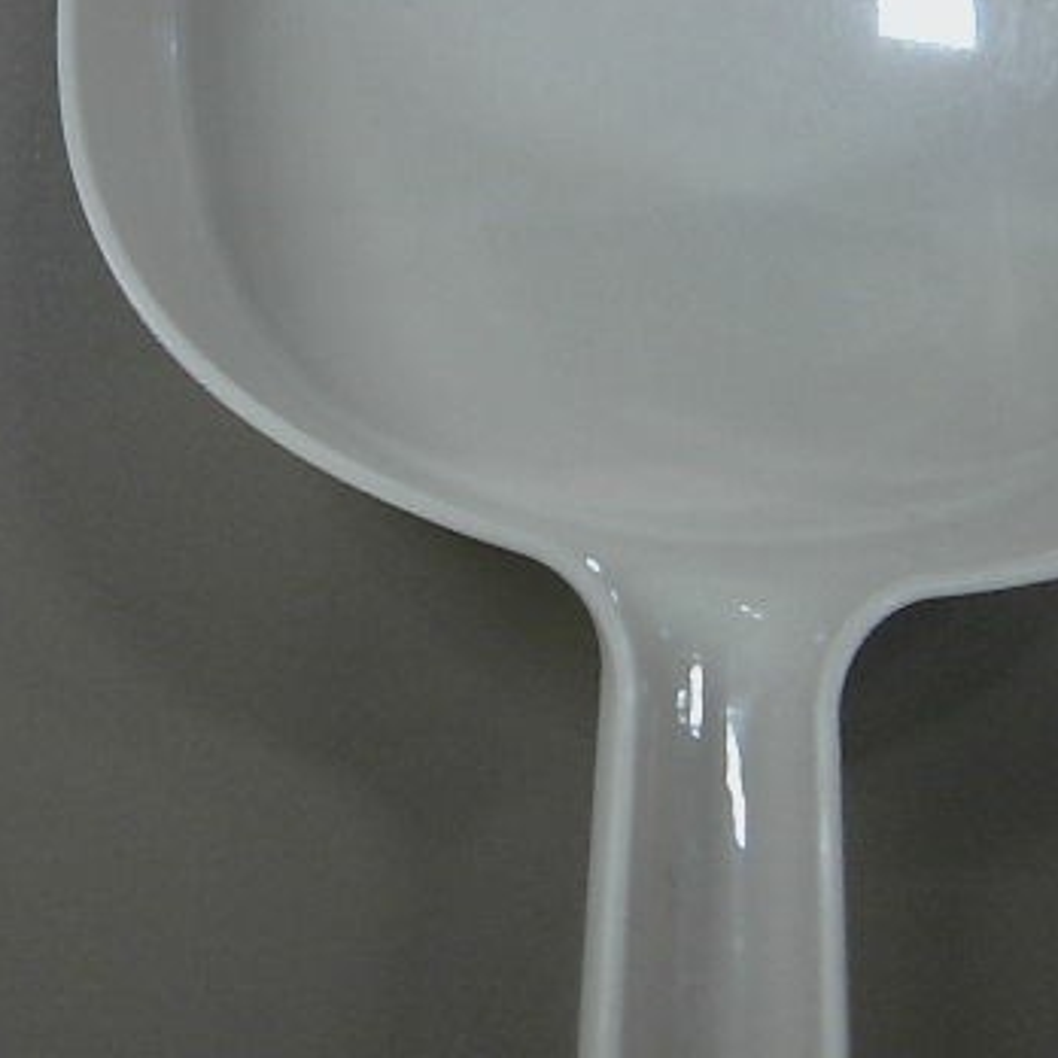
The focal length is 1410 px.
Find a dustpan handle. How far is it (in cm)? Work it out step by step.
Position in the image: (715, 959)
Opposite edges: (597, 810), (837, 810)
Span in pixels = 837 - 597 = 240 px
Actual span ≈ 3.0 cm
Depth = focal length · actual span / span in pixels = 1410 · 3.0 / 240 = 17.6 cm
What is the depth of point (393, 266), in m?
0.265
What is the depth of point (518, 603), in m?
0.253
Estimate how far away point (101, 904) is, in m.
0.243
